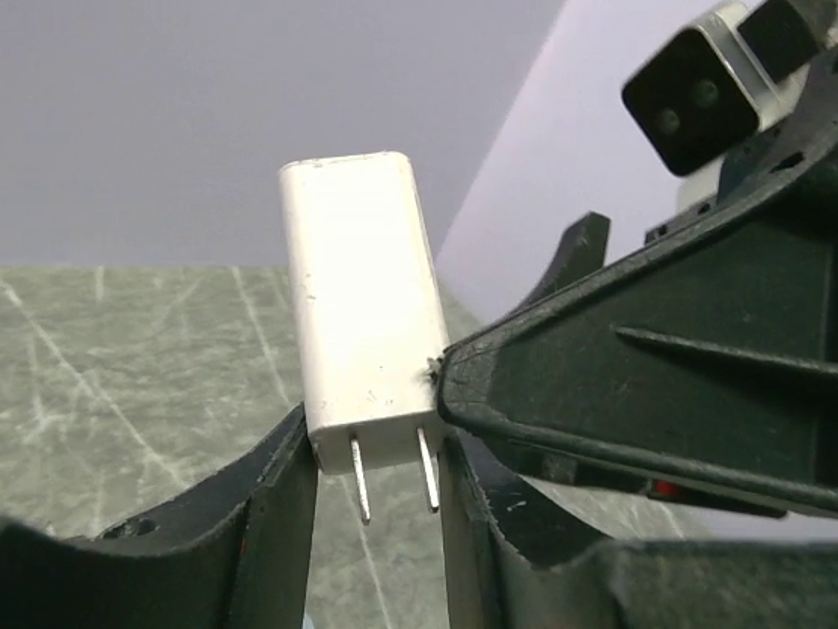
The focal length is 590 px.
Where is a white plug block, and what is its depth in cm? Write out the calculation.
Position in the image: (360, 296)
Endpoints: (352, 155), (386, 465)
Apparent size = √((386 - 352)² + (465 - 155)²) = 312 px
True size ≈ 7.1 cm
Distance from the camera = focal length × true size / apparent size = 590 × 7.1 / 312 = 13.4 cm
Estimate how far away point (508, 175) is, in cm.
83.7
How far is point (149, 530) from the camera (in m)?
0.074
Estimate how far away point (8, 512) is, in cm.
35.2
